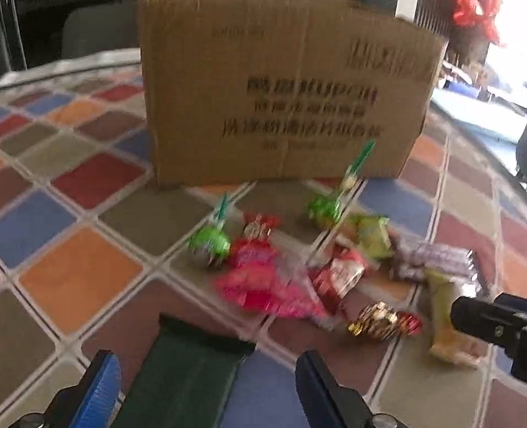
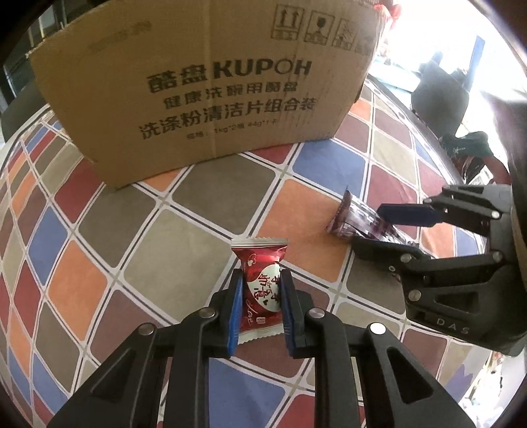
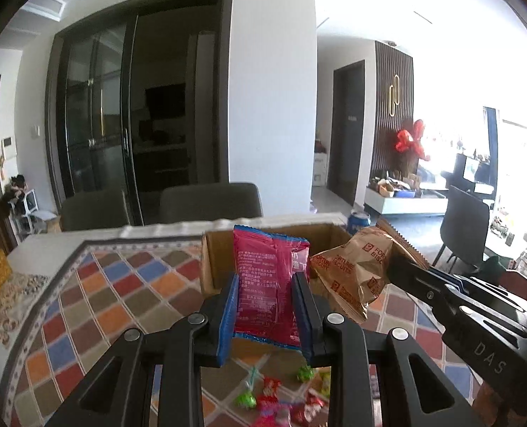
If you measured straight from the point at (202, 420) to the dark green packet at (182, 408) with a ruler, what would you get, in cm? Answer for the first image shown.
1.1 cm

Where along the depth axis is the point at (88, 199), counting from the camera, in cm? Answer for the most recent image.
71.3 cm

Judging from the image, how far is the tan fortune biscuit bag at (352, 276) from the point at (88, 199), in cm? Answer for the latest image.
100.7 cm

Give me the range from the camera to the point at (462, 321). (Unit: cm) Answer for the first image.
14.6 cm

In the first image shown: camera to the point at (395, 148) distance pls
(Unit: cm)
29.1 cm

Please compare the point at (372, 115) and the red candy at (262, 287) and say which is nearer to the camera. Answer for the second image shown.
the red candy at (262, 287)

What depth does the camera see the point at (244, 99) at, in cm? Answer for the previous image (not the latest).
11.8 cm

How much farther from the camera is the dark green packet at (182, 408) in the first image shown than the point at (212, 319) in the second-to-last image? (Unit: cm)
6.2 cm

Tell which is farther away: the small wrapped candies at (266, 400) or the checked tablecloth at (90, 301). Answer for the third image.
the checked tablecloth

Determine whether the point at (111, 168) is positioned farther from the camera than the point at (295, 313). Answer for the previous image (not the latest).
yes

